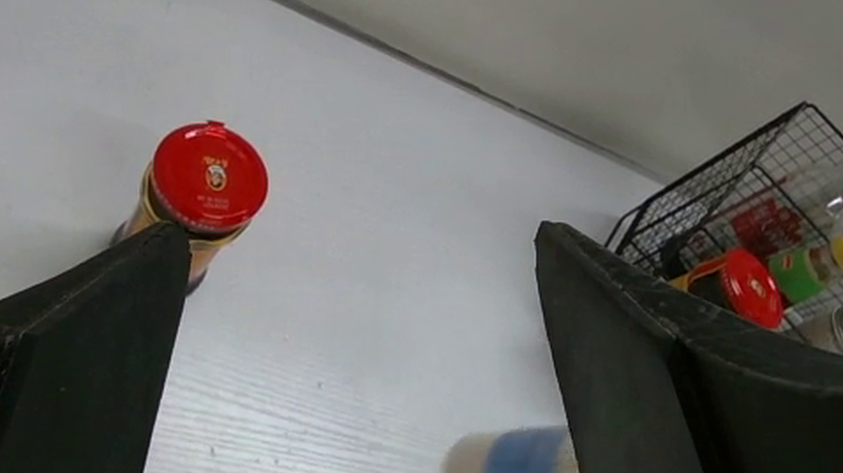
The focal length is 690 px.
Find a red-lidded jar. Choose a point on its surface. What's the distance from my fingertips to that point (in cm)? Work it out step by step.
Where the fingertips would meet: at (360, 235), depth ≈ 14.9 cm
Red-lidded jar: at (203, 184), depth ≈ 37.3 cm
Forward = object depth - fingertip depth = 37.3 - 14.9 = 22.4 cm
Right of the fingertips ≈ -9.4 cm
Down from the fingertips ≈ -0.3 cm
Total distance = √(forward² + right² + down²) = √(22.4² + (-9.4)² + (-0.3)²) = 24.3 cm
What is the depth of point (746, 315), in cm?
50.5
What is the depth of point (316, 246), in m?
0.554
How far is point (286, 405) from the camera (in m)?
0.472
